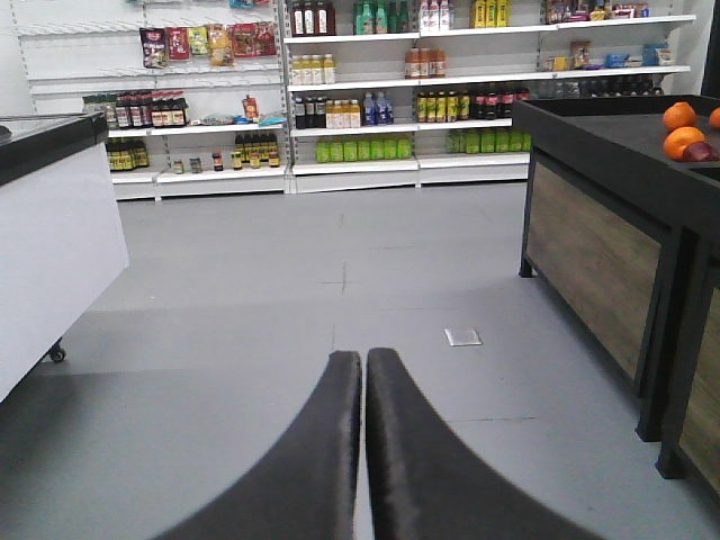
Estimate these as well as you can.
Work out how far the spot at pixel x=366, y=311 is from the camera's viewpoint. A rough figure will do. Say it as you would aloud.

Seven feet.

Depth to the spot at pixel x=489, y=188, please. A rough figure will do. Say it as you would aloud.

Twelve feet.

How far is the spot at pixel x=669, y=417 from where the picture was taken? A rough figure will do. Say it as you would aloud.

Four feet.

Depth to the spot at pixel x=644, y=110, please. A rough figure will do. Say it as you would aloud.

Seven feet.

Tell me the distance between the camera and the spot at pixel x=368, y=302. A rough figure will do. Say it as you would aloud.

Seven feet.

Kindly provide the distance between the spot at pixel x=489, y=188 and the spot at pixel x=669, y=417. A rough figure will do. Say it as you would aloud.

Nine feet.

